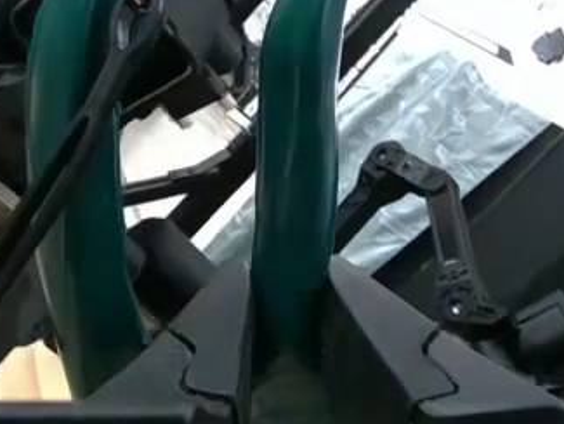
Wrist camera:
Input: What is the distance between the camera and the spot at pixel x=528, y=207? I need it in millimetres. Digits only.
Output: 1998
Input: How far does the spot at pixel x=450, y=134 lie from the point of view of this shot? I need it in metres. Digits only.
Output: 2.307
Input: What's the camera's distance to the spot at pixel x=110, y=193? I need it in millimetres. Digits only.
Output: 88
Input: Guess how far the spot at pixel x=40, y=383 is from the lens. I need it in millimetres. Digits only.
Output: 541
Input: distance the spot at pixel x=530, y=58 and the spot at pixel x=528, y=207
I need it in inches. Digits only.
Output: 81.1
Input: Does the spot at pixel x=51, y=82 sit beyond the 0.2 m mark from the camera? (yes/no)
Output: no
